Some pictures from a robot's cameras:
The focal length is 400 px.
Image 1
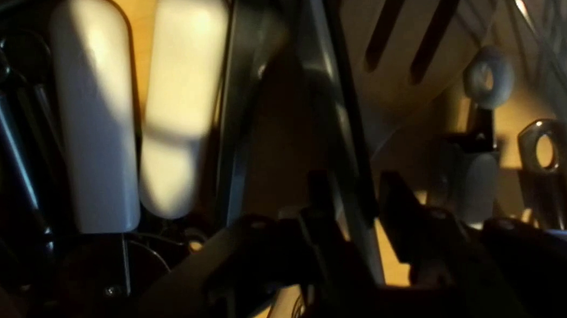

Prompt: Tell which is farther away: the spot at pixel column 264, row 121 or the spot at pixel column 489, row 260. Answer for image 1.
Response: The spot at pixel column 264, row 121

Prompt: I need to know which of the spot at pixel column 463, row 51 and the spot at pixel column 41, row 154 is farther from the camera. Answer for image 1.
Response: The spot at pixel column 41, row 154

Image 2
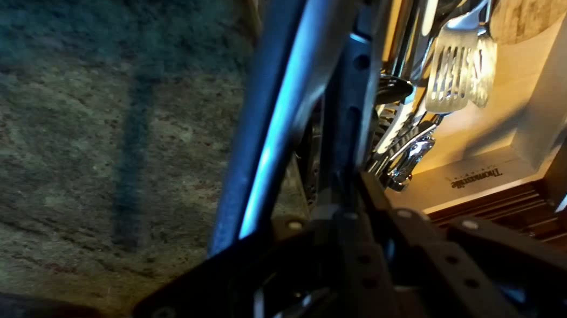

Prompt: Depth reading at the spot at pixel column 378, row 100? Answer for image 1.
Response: ~6.3 inches

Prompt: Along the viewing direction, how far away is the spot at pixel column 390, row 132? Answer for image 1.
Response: ~6.6 inches

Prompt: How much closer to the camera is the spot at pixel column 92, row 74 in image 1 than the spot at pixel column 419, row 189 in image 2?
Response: 19.2 inches

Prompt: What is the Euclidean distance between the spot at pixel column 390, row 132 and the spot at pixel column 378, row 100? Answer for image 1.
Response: ~0.6 inches

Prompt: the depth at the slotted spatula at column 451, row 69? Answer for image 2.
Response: ~18.1 inches

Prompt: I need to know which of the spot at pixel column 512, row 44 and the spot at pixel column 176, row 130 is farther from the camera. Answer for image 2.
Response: The spot at pixel column 512, row 44

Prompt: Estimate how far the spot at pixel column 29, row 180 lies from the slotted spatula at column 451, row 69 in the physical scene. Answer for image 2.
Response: ~16.9 inches

